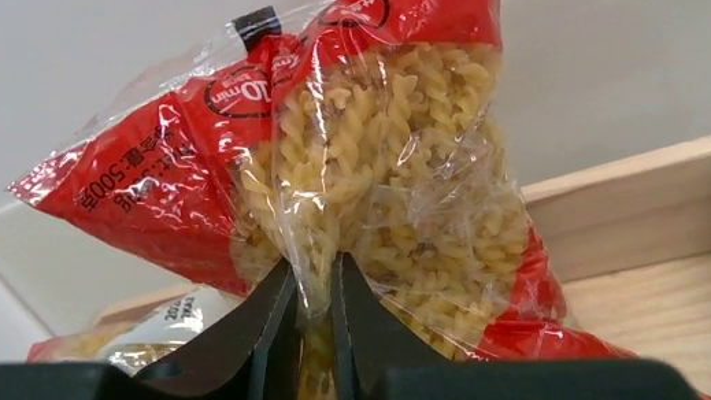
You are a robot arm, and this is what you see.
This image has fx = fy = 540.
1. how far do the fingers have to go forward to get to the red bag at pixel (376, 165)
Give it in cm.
1.4 centimeters.
